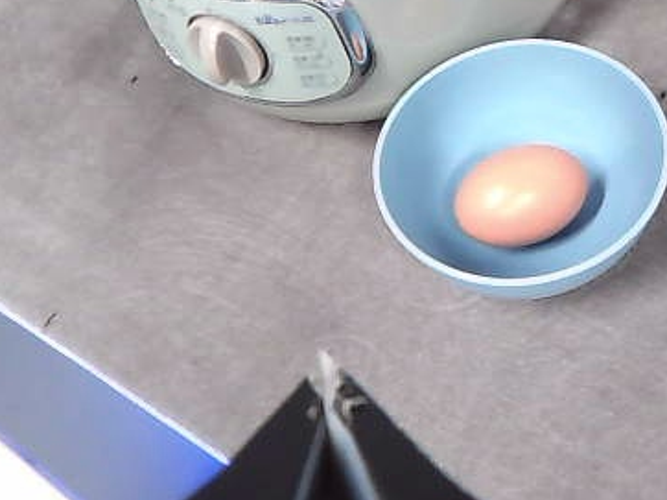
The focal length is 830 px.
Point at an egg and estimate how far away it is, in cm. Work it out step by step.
Position in the image: (522, 192)
Opposite edges: (460, 226), (582, 165)
Apparent span = √((582 − 460)² + (226 − 165)²) = 136 px
True span ≈ 5.8 cm
Distance from the camera = focal length × true span ÷ apparent span = 830 × 5.8 ÷ 136 = 35.4 cm
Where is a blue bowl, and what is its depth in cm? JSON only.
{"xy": [505, 95], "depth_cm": 38.6}
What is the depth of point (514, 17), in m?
0.384
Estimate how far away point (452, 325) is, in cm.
37.6
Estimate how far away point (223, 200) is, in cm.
44.5
